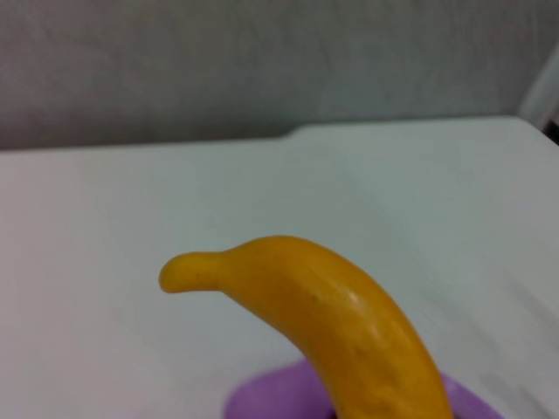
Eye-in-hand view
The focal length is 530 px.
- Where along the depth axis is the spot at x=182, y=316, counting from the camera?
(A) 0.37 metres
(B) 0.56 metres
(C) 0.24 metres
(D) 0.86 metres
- A
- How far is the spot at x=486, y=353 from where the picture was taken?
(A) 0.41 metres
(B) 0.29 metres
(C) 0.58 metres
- A
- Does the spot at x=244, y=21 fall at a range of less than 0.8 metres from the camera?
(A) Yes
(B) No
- A
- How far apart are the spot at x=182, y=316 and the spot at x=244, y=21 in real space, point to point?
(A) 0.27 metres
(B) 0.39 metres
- A
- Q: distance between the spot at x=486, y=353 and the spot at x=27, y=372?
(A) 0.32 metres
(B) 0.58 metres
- A
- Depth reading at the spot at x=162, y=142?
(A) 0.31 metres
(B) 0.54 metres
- B
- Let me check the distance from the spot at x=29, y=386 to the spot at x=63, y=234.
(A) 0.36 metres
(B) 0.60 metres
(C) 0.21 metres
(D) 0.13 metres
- D
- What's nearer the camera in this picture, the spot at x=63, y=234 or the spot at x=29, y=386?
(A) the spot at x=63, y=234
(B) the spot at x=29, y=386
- B
